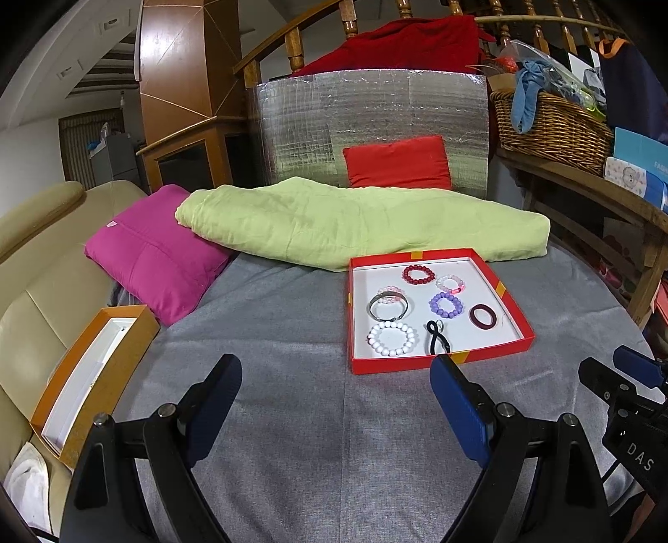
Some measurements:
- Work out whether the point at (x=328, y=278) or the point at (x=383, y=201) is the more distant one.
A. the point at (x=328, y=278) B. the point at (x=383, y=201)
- B.
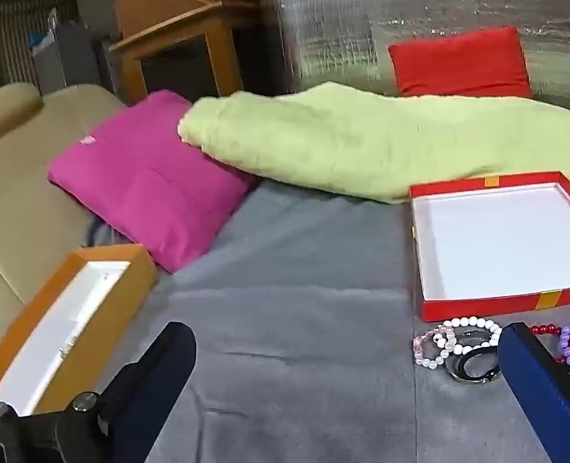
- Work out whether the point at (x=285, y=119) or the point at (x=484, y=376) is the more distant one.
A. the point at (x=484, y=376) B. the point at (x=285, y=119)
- B.
